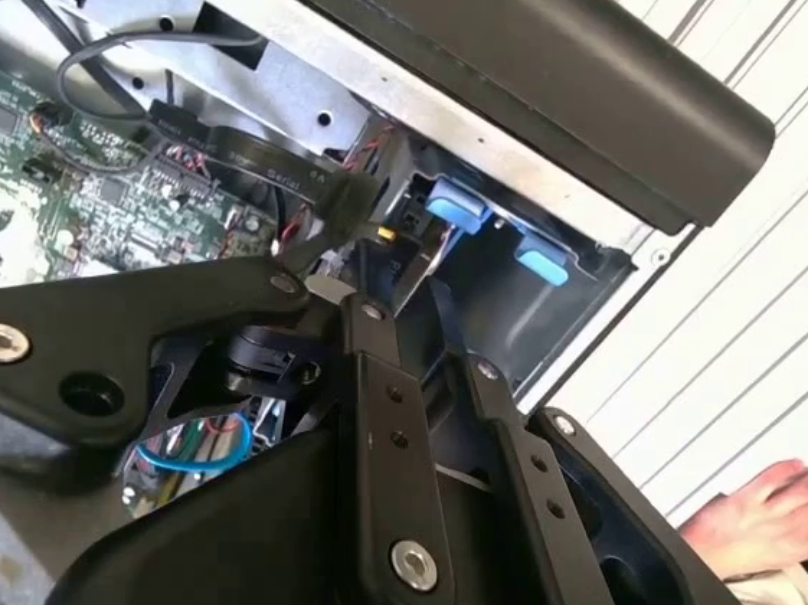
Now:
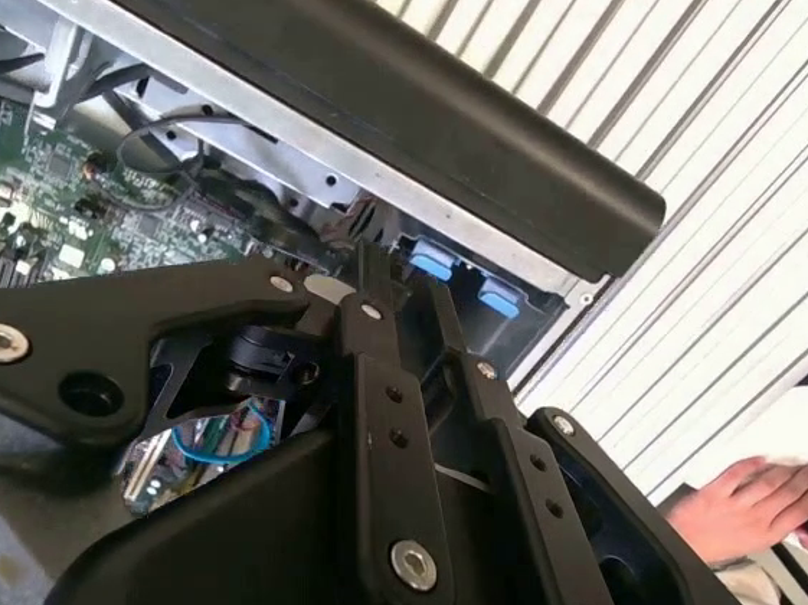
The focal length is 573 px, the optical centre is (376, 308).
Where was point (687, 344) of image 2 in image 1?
[735, 332]
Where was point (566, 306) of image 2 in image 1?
[633, 267]
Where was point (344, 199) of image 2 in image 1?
[341, 144]
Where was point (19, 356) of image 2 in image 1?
on the gripper
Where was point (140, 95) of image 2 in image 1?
[80, 5]
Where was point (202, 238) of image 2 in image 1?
[175, 205]
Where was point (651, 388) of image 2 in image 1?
[691, 382]
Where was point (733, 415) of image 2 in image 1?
[783, 413]
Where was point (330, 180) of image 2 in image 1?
[323, 119]
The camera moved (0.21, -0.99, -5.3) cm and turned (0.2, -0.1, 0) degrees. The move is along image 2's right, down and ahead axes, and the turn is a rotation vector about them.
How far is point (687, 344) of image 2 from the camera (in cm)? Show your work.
In image 1: (735, 332)
Lens distortion: small
With the camera's turn undone = (735, 332) rotated by (-0.2, 0.1, 0) degrees = (736, 334)
Parallax in x = 736 - 687 = 49 px
Pixels from centre = 736 - 376 = 360 px
Depth = (focal length × move right - pixels from centre × move ahead) / parallax = (573 × 0.21 - 360 × (-5.3)) / 49 = (120.33 - (-1908)) / 49 = 2028.33 / 49 = 41.4 cm
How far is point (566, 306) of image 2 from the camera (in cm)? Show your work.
In image 1: (633, 267)
Lens distortion: small
With the camera's turn undone = (633, 267) rotated by (-0.2, 0.1, 0) degrees = (634, 269)
Parallax in x = 634 - 566 = 68 px
Pixels from centre = 634 - 376 = 258 px
Depth = (focal length × move right - pixels from centre × move ahead) / parallax = (573 × 0.21 - 258 × (-5.3)) / 68 = (120.33 - (-1367.4)) / 68 = 1487.73 / 68 = 21.9 cm
